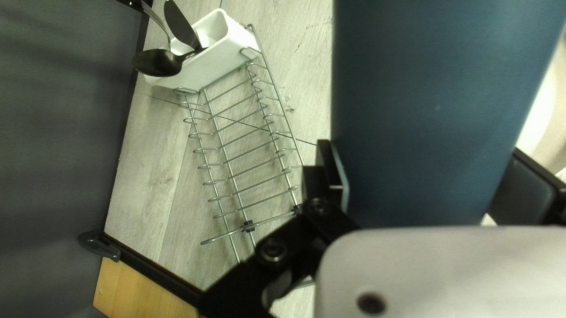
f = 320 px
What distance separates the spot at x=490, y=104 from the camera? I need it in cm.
9.2

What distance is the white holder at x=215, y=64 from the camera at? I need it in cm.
46.8

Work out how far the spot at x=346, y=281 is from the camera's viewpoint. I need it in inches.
2.7

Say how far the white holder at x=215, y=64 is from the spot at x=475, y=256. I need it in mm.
449

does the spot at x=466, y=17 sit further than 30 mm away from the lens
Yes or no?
Yes

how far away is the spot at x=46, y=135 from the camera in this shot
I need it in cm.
54.9

